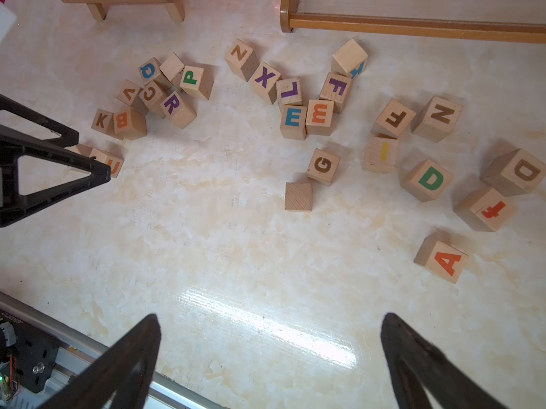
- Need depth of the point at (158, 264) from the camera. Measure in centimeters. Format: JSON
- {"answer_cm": 31.8}
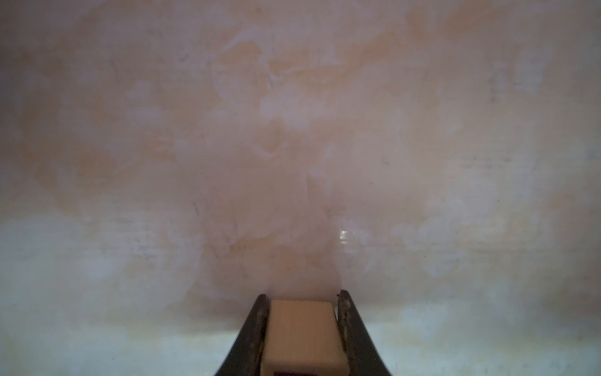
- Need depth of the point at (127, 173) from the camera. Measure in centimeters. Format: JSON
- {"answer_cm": 8.1}
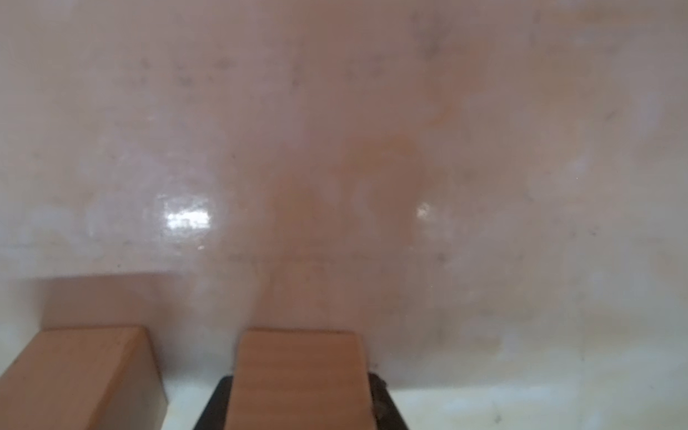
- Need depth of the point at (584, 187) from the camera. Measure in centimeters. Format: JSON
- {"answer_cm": 8.6}
